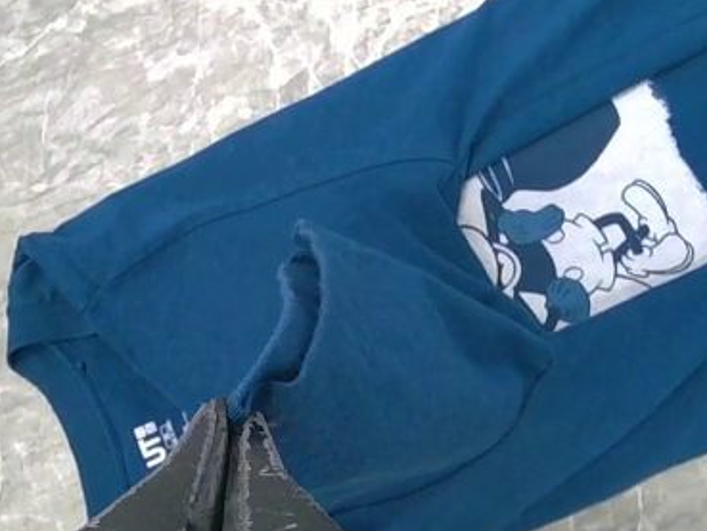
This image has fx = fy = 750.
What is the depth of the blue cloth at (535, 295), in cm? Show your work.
Real span ≈ 24.8 cm
Opposite edges: (407, 46), (632, 484)
Span in the image = √((632 − 407)² + (484 − 46)²) = 492 px
Distance = focal length × real span ÷ span in the image = 750 × 24.8 ÷ 492 = 37.8 cm
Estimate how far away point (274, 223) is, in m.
0.393
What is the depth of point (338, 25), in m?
0.414
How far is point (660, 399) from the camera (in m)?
0.345
